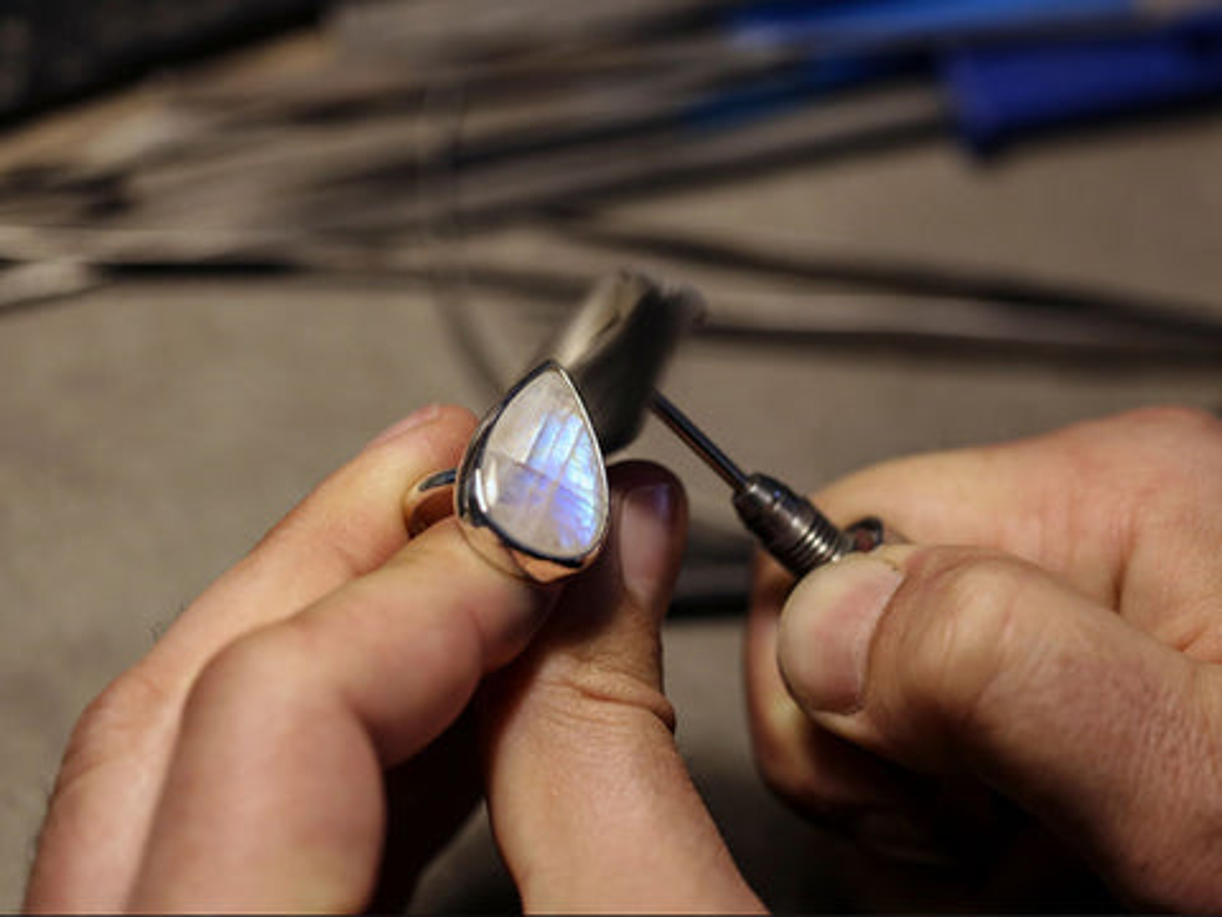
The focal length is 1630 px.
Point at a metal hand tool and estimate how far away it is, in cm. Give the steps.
Position in the image: (630, 390)
Edge pixels: (581, 306), (828, 561)
Apparent size = √((828 − 581)² + (561 − 306)²) = 355 px
Physical size ≈ 4.2 cm
Distance = focal length × physical size ÷ apparent size = 1630 × 4.2 ÷ 355 = 19.3 cm
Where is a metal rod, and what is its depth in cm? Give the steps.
Position in the image: (698, 441)
Edge pixels: (653, 398), (744, 485)
Apparent size = √((744 − 653)² + (485 − 398)²) = 126 px
Physical size ≈ 1.5 cm
Distance = focal length × physical size ÷ apparent size = 1630 × 1.5 ÷ 126 = 19.4 cm
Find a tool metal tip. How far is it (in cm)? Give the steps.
Position in the image: (625, 347)
Edge pixels: (599, 444), (650, 278)
Apparent size = √((650 − 599)² + (444 − 278)²) = 174 px
Physical size ≈ 2.1 cm
Distance = focal length × physical size ÷ apparent size = 1630 × 2.1 ÷ 174 = 19.7 cm
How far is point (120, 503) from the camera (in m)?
0.250
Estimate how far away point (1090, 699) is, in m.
0.162
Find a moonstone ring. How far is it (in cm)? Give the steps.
Position in the image: (528, 482)
Edge pixels: (502, 566), (561, 368)
Apparent size = √((561 − 502)² + (566 − 368)²) = 207 px
Physical size ≈ 2.0 cm
Distance = focal length × physical size ÷ apparent size = 1630 × 2.0 ÷ 207 = 15.7 cm
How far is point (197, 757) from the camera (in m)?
0.146
